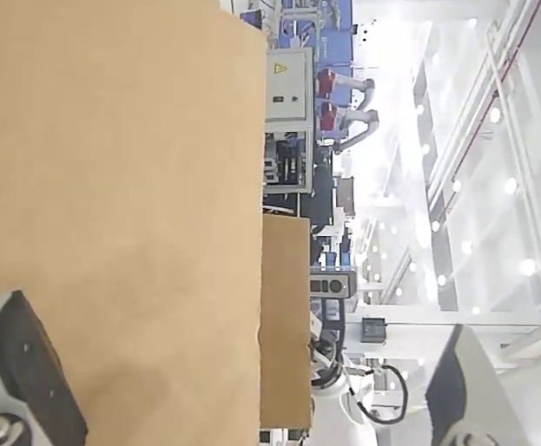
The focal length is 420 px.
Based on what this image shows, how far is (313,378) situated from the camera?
0.51 metres

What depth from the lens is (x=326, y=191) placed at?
18.496 ft

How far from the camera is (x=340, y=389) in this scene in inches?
20.59

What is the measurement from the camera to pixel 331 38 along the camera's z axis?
6233 mm
